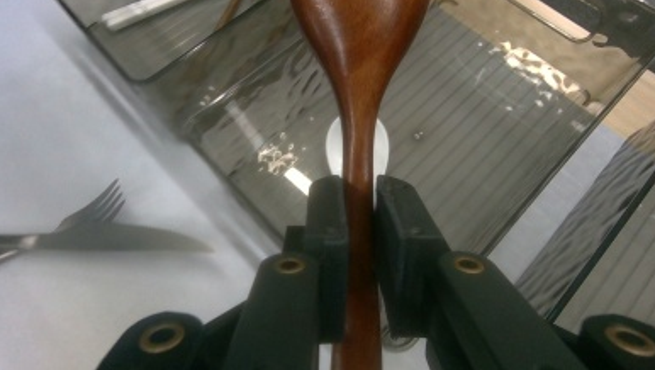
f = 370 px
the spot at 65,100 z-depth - 28.6cm
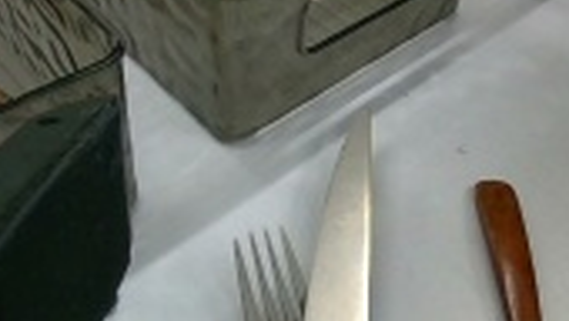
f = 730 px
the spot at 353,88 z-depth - 32.1cm
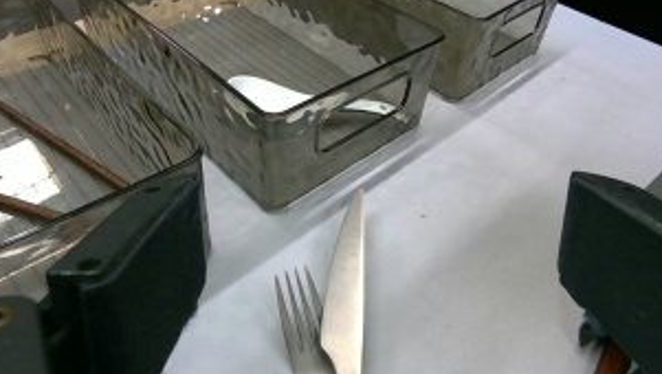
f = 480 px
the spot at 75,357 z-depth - 6.7cm
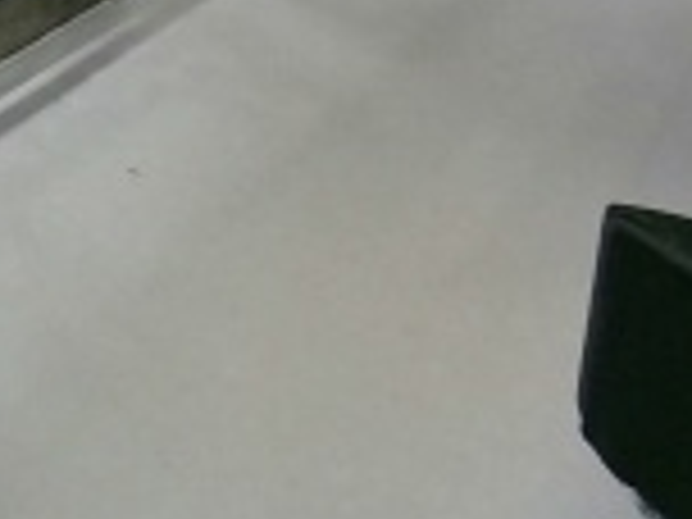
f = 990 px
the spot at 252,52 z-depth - 35.4cm
